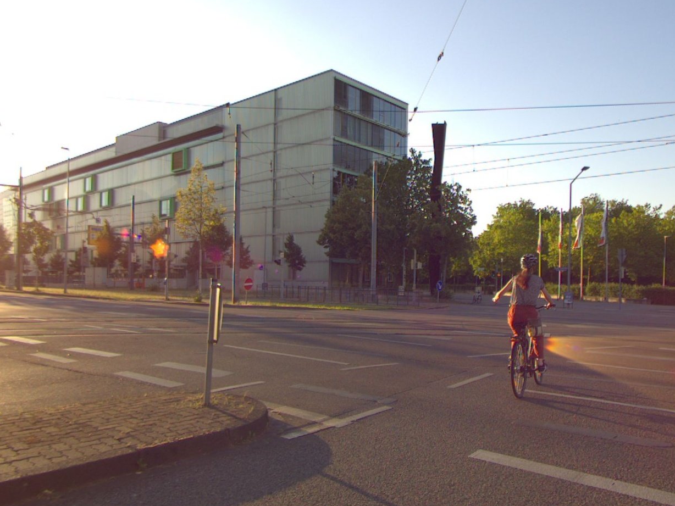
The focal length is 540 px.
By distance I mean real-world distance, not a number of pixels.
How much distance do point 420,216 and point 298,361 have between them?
1566 inches

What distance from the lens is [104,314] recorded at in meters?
15.7

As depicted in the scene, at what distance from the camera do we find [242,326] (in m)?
12.4

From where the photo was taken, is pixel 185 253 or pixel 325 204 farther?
pixel 185 253

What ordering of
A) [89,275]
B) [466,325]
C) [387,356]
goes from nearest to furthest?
[387,356], [466,325], [89,275]

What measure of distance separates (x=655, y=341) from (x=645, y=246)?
2644 inches

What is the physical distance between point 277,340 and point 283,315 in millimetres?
5043

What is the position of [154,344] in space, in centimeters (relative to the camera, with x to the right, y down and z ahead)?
(-325, 156, 958)

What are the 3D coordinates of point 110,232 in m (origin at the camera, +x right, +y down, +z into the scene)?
(-24.17, -2.06, 58.21)

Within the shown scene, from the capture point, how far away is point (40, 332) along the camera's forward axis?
1149cm

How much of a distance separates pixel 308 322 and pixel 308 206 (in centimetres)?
5583

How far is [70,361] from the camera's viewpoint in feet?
25.8

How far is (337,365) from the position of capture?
7750mm

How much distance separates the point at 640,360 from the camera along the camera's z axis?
27.4ft

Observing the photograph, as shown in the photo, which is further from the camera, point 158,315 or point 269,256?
point 269,256

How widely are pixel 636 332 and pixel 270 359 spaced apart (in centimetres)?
857

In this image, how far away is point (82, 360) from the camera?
8.08 metres

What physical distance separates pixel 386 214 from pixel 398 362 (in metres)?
46.0

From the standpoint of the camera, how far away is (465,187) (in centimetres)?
4823

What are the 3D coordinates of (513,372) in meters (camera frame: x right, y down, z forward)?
(2.37, 1.55, 7.20)

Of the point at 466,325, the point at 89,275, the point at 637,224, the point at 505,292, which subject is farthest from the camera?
the point at 637,224

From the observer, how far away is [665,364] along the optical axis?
802 centimetres

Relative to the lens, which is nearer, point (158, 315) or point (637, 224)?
point (158, 315)
